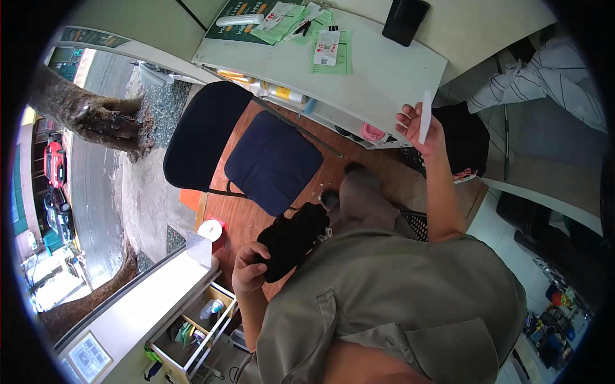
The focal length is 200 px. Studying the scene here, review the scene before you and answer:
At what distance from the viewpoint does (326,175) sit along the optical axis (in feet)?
3.915

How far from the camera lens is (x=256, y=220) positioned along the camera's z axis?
133.7 centimetres

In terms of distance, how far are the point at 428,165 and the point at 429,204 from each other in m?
0.082

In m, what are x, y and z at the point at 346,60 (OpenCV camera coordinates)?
(0.078, -0.351, 0.408)

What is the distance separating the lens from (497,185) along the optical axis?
1063 millimetres

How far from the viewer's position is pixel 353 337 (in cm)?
15.9

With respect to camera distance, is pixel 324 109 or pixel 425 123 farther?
pixel 324 109

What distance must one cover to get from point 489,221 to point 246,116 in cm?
204.5

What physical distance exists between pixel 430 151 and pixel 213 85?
607 millimetres

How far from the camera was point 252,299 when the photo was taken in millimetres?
333

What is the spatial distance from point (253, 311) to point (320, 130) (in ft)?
3.423

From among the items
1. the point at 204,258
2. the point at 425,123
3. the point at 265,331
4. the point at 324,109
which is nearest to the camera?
the point at 265,331

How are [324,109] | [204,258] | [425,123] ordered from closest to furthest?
[425,123], [324,109], [204,258]

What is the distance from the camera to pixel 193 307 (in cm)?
114.9

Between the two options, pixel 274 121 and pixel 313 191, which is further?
pixel 313 191

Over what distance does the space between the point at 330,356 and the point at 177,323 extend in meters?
1.339

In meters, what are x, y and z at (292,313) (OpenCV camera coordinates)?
(-0.032, 0.158, 0.238)

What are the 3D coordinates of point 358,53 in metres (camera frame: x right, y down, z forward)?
(0.112, -0.377, 0.401)

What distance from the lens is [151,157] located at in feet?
5.440

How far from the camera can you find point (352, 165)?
3.844ft

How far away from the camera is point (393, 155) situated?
1145mm

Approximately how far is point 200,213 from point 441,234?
5.131 ft

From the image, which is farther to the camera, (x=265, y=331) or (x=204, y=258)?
(x=204, y=258)
